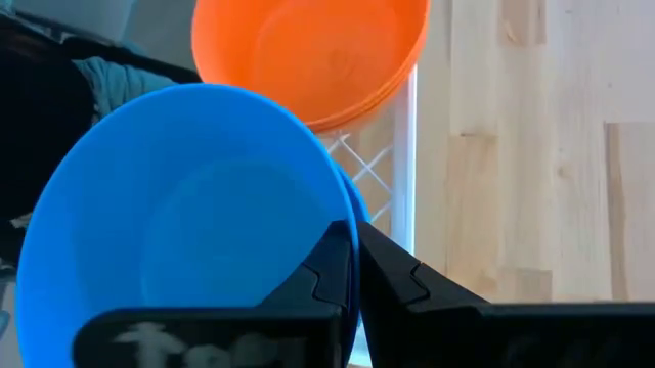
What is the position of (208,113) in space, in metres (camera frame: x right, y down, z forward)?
(-0.042, -0.025, 0.120)

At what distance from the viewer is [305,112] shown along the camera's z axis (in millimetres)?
196

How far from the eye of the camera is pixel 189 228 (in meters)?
0.141

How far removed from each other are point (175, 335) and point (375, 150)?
1.068 feet

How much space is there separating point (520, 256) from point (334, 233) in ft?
0.887

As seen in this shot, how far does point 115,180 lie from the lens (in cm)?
12.8

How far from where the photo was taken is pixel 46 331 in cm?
11.1

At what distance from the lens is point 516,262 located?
0.298m

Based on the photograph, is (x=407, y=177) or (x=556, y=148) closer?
(x=407, y=177)

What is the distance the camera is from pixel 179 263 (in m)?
0.141

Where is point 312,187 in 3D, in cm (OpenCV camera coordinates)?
(-0.5, 0.2, 12.9)

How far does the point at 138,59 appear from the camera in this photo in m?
0.739

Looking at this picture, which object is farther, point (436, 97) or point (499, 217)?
point (436, 97)

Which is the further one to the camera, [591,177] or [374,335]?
[591,177]

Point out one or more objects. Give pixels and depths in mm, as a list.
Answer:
- blue bowl (184, 204): 142 mm

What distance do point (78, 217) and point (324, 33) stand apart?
0.522ft

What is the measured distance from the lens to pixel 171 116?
0.393 feet

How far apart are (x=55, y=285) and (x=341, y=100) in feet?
0.503
